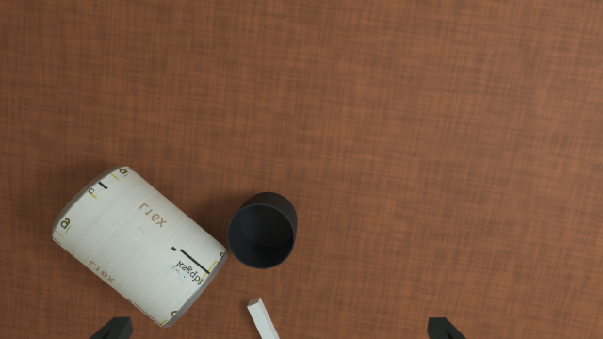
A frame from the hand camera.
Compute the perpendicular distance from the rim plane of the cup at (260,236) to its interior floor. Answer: about 0.039 meters
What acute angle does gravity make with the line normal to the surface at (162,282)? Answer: about 13°
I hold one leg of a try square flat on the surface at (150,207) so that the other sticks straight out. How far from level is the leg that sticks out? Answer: about 22°
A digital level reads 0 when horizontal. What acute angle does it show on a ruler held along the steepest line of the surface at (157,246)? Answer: about 39°
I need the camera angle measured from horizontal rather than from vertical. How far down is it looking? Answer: about 79°
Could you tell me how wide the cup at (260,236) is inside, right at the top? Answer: about 0.049 meters
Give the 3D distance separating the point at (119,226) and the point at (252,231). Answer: about 0.107 meters
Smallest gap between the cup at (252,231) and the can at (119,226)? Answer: about 0.007 meters
